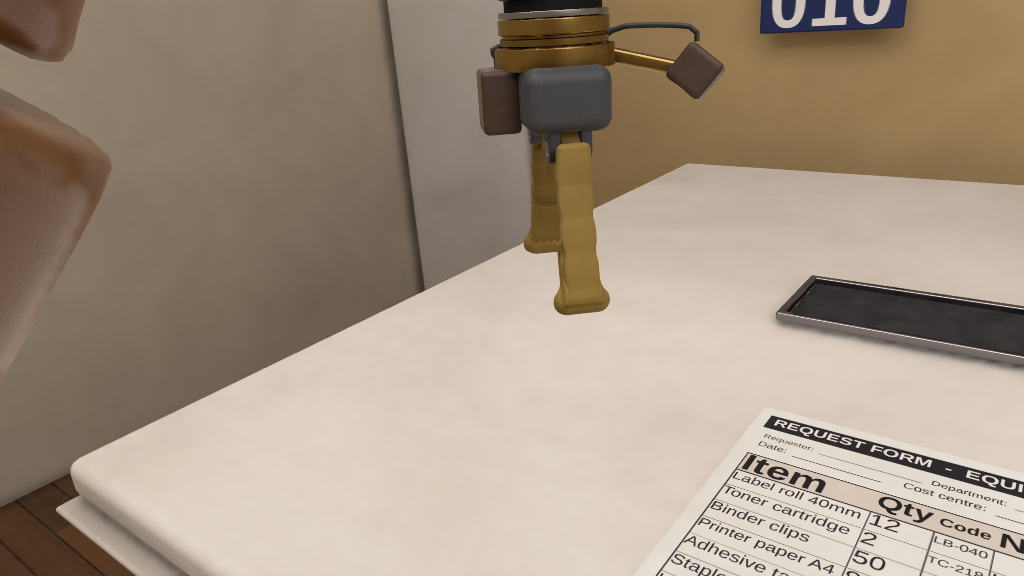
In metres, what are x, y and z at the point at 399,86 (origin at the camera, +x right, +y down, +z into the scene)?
(-0.429, -0.768, 2.772)

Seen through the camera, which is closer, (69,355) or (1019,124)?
(1019,124)

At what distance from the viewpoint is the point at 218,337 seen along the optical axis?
7.805 feet

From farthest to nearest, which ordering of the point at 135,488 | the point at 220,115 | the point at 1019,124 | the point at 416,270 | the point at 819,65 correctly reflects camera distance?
1. the point at 416,270
2. the point at 220,115
3. the point at 819,65
4. the point at 1019,124
5. the point at 135,488

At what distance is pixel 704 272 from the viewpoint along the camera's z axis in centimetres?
111.0

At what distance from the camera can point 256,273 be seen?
8.049 feet

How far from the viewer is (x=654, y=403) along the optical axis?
76.7 cm

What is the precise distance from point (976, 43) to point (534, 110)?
4.976 ft

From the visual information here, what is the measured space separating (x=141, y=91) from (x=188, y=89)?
5.55 inches

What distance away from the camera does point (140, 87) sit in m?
2.056

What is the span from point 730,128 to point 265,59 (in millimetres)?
1477

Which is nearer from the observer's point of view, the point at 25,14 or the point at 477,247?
the point at 25,14

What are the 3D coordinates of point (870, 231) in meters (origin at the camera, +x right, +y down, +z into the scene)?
(0.605, -0.095, 1.228)

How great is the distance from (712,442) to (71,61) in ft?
6.424

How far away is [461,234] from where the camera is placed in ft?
9.300

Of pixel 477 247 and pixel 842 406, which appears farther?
pixel 477 247

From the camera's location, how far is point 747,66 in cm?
179.6

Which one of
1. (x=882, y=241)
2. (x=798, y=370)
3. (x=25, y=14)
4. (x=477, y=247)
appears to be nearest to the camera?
(x=25, y=14)

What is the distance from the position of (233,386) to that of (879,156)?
1.494 meters

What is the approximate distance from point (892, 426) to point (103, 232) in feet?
6.700

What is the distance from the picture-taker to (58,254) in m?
0.072

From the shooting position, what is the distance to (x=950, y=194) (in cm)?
139.3

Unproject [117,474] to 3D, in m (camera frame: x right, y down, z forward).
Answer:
(-0.391, 0.185, 0.721)
